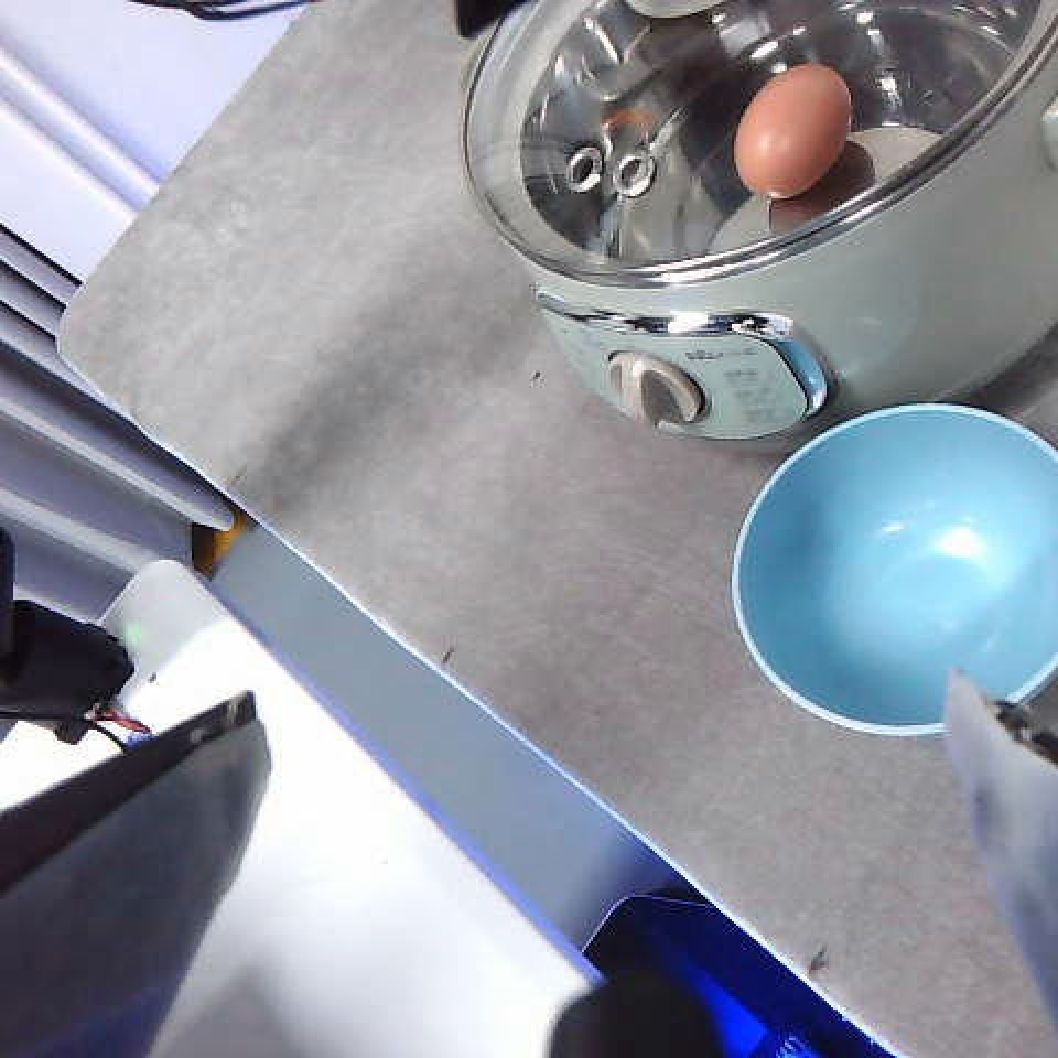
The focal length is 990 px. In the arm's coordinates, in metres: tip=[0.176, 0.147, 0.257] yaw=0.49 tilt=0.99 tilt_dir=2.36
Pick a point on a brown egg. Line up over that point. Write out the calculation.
Brown egg: pixel (796, 131)
Going straight down, the gripper lands at: (920, 975)
Error right in the image ≈ 0.013 m (measured parallel to the ground, though from here the point appears left of the landing spot)
Error up in the image ≈ 0.299 m
Image right, in the arm's axes = (cos(yaw), sin(yaw)) = (cos(0.49), sin(0.49)) = (0.882, 0.471)
Image up, in the arm's axes = (-sin(yaw), cos(yaw)) = (-0.471, 0.882)
Move = error right * image right + error up * image up = 0.013 * (0.882, 0.471) + 0.299 * (-0.471, 0.882) = (-0.129, 0.270) m
Target = tip + move = (0.176, 0.147) + (-0.129, 0.270) = (0.047, 0.417) m
Length of the move = sqrt((-0.129)^2 + 0.270^2) = 0.299 m
Lined up already (within 0.02 m)? 0.299 >= 0.02, so no
